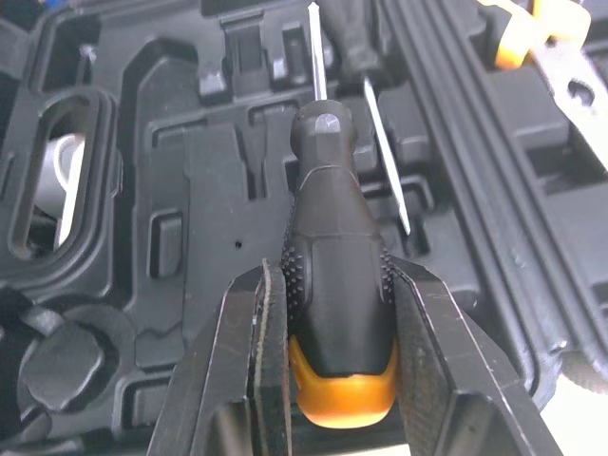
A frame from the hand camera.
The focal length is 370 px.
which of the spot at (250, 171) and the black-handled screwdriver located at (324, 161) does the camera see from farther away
The spot at (250, 171).
